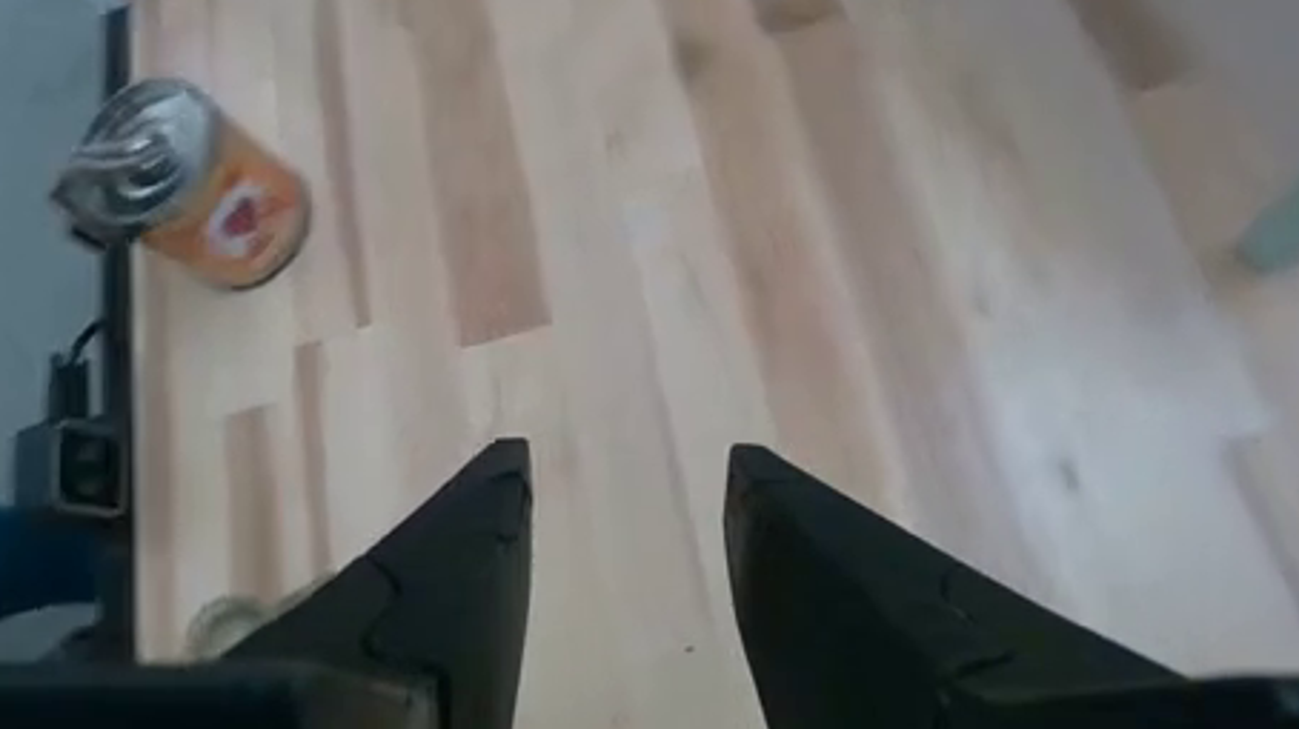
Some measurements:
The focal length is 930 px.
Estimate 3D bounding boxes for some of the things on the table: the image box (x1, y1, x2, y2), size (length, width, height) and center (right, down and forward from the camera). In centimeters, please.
orange can: [54, 80, 309, 289], [8.1, 7.8, 8.6], [-22.3, -8.0, 44.1] cm

